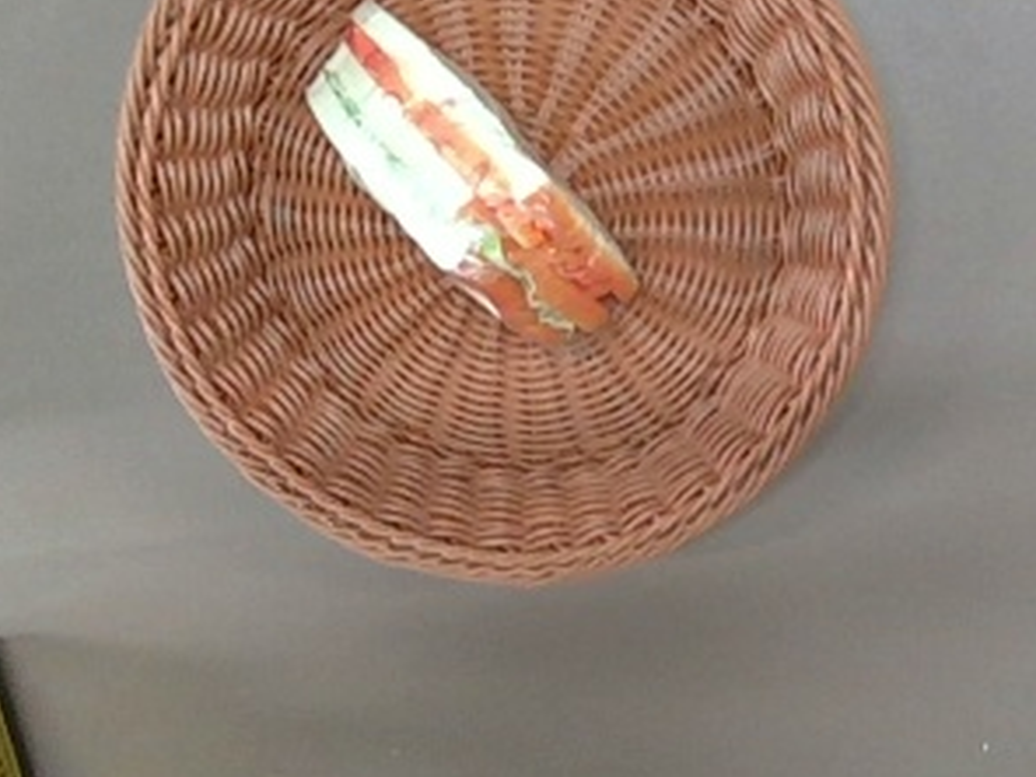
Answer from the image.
Would the sandwich @ (467, 180) go between two walls 3cm apart? No.
How far off is the round wicker basket @ (288, 425) from whoever took this picture? Reply in plain English. Around 55.2cm.
What depth does the camera see the sandwich @ (467, 180) at? Reply in plain English. Around 50.1cm.
Give an estimate of the overall length of the sandwich @ (467, 180). Reply in plain English. I'd say 14.7cm.
